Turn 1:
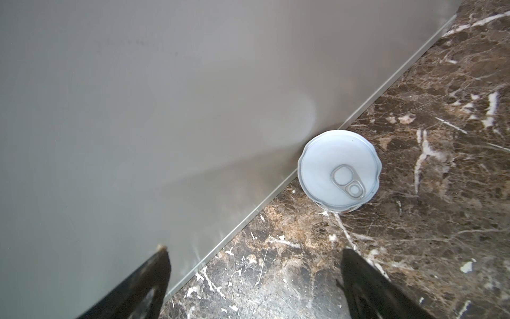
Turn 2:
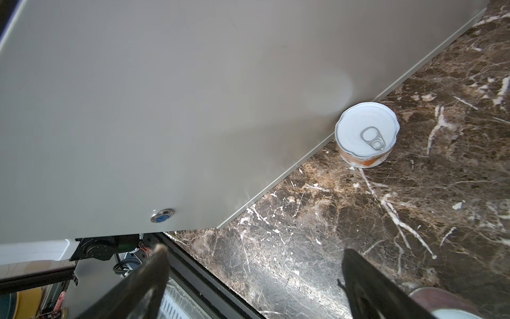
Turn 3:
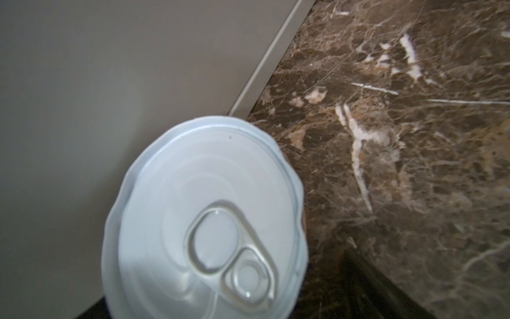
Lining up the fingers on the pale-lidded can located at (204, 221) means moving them 1.7 centimetres left and 4.1 centimetres up.
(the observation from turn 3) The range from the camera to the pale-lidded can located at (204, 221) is 6.2 centimetres.
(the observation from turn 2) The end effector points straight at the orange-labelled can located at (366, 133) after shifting 15.3 centimetres right and 0.7 centimetres up.
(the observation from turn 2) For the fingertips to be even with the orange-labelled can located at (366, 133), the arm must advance 16.6 centimetres.
